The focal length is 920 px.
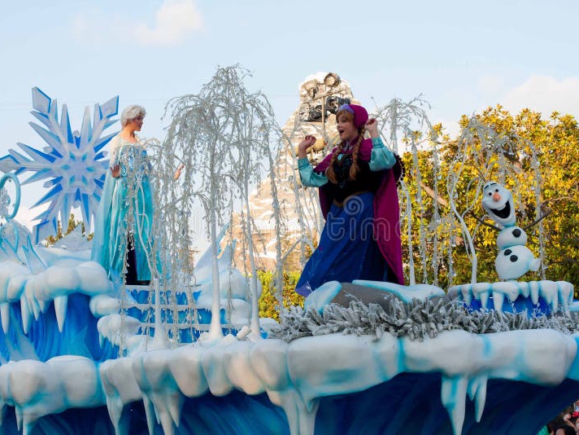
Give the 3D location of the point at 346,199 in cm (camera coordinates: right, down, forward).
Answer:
(46, -14, 751)

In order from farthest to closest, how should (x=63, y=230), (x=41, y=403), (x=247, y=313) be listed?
(x=63, y=230), (x=247, y=313), (x=41, y=403)

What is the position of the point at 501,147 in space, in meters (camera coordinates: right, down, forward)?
(2.22, -0.74, 9.63)

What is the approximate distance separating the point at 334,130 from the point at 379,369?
986 inches

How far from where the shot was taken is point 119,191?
10.9 meters

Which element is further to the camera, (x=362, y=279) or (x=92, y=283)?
(x=92, y=283)

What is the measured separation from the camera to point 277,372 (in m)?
6.04

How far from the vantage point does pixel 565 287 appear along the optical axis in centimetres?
932

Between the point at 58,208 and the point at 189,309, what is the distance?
385cm

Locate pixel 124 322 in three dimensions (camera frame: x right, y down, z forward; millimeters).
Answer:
(-1666, 1052, 9313)

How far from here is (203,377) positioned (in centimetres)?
667

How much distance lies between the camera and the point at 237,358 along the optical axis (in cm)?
633

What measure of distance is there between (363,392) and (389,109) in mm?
3704

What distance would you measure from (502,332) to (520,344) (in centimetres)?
15

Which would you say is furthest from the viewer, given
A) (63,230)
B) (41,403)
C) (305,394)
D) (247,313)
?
(63,230)

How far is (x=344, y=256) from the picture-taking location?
291 inches

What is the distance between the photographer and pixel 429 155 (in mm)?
18634

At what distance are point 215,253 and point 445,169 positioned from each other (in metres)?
11.2

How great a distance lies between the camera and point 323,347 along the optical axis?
582cm

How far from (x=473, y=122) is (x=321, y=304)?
13.4 feet

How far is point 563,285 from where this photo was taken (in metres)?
9.31

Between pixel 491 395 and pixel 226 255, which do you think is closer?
pixel 491 395

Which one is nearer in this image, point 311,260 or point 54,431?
point 311,260
